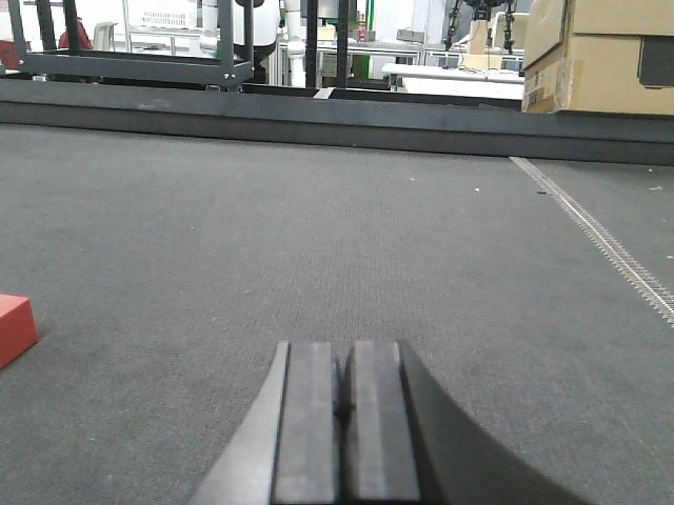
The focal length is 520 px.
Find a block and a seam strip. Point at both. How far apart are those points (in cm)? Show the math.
Block: at (13, 325), depth: about 33.2 cm
Seam strip: at (600, 237), depth: about 58.6 cm
Gap across the image: about 50.0 cm
Depth gap = 58.6 - 33.2 = 25.4 cm
Total distance = sqrt(gap across the image^2 + depth gap^2) = sqrt(50.0^2 + 25.4^2) = 56.1 cm
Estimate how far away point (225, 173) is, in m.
0.749
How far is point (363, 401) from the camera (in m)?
0.094
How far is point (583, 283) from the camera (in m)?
0.477
